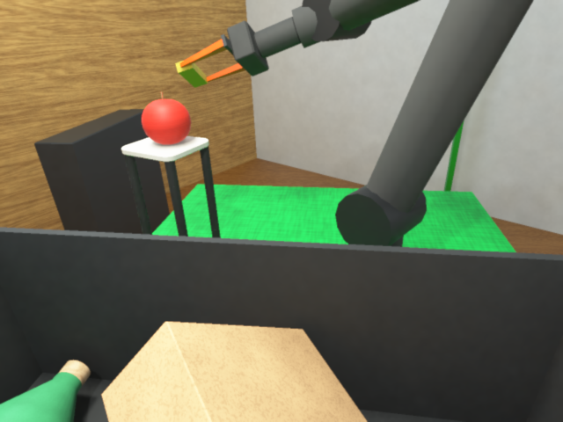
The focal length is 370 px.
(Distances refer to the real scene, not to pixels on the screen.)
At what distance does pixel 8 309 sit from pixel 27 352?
0.225 feet

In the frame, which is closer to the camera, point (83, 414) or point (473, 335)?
point (473, 335)

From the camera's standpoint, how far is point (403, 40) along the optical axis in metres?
2.500

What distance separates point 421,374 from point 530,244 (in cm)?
229.7

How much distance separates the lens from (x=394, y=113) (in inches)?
107.52

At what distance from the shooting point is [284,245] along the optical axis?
336mm

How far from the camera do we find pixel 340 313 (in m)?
0.361

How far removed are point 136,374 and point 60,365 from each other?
0.322 meters

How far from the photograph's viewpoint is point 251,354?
26.7cm

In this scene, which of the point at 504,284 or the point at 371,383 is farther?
the point at 371,383

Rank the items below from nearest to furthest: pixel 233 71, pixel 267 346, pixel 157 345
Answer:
pixel 157 345
pixel 267 346
pixel 233 71

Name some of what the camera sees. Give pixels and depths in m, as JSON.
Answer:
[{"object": "block", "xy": [193, 75], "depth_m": 0.677}]

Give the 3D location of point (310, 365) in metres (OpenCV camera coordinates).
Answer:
(0.026, 0.134, 0.319)

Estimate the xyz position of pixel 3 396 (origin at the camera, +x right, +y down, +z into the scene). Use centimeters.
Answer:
(-32.4, 21.6, 42.7)

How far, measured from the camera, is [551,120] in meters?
2.137

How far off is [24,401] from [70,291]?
109 millimetres

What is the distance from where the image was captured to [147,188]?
6.084 ft

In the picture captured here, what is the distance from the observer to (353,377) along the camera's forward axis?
39.9 cm
